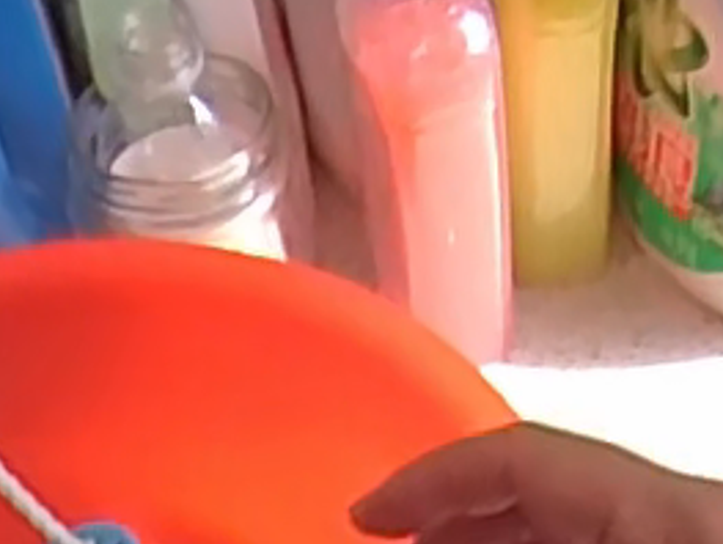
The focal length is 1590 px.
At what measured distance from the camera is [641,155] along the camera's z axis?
65.9cm

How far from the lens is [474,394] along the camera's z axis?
20.09 inches

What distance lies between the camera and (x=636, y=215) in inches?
26.97

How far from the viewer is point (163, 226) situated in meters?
0.604

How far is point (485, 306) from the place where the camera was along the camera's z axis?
25.74 inches

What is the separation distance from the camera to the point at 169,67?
564 millimetres

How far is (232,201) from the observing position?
0.591 m

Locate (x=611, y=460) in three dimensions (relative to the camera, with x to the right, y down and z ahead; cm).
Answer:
(5.1, 3.8, 32.2)

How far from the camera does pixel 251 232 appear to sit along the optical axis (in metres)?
0.605

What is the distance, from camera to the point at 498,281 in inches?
25.48
